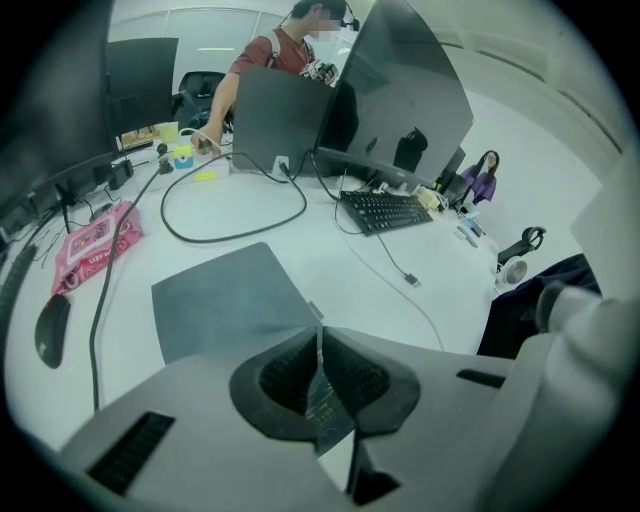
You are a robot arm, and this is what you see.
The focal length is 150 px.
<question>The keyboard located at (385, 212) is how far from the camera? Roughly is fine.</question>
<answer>around 15 in</answer>
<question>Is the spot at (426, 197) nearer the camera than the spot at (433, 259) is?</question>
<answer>nope</answer>
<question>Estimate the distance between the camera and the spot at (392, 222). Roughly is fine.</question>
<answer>around 14 in</answer>
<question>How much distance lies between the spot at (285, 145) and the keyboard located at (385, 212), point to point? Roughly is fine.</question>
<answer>around 12 in</answer>
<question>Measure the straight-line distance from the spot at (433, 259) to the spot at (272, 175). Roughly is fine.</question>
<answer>around 19 in</answer>
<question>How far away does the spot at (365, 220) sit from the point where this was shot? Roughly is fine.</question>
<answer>around 12 in</answer>
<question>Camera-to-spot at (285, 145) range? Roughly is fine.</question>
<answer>around 13 in</answer>
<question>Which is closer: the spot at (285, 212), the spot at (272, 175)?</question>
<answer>the spot at (285, 212)</answer>
